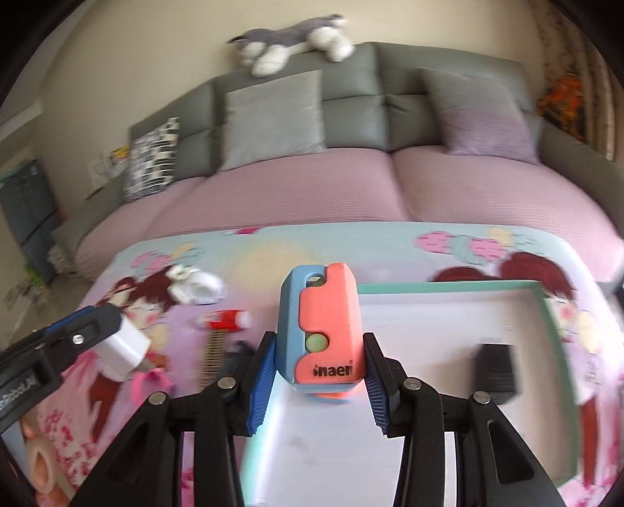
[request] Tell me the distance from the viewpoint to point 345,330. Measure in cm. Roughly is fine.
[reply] It's roughly 11 cm from the lens.
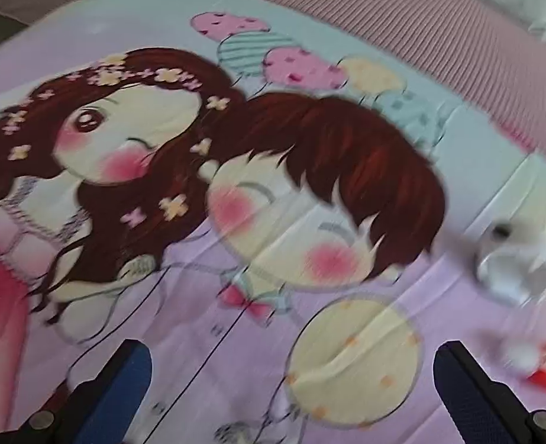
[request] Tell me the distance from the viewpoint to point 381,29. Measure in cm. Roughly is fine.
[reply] It's roughly 35 cm from the lens.
